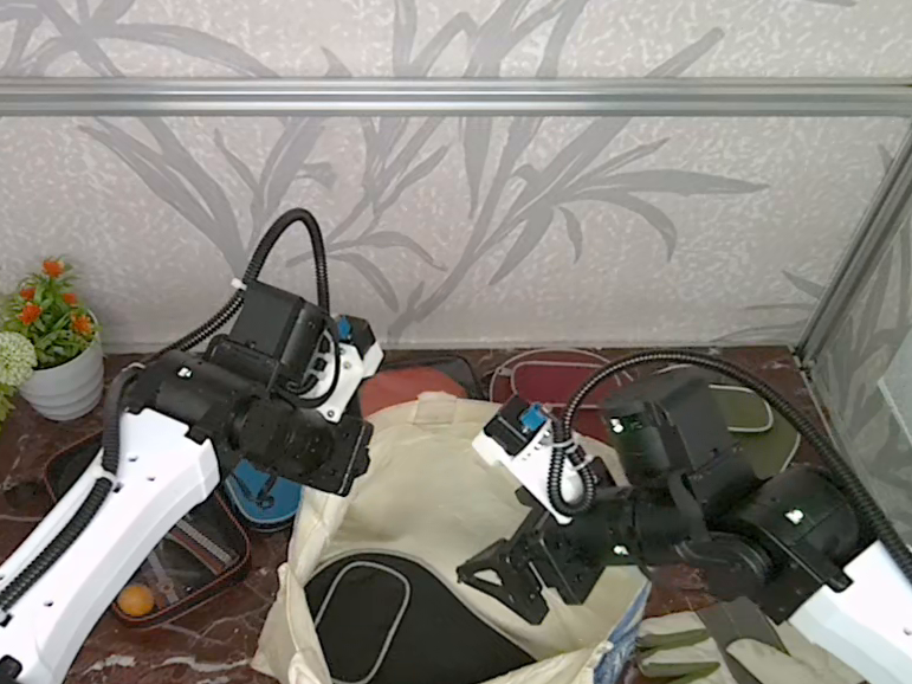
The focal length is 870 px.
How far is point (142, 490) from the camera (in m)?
0.52
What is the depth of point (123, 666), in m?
0.94
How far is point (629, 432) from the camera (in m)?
0.55
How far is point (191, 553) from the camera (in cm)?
99.6
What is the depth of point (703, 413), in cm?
53.6
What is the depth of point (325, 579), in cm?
96.3
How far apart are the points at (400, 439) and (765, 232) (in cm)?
63.0
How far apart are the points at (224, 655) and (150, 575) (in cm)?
12.4
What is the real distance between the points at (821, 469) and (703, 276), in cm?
74.1
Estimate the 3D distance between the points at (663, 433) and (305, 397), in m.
0.28
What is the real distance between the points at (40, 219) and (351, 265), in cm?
40.1
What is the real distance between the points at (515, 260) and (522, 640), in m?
0.51
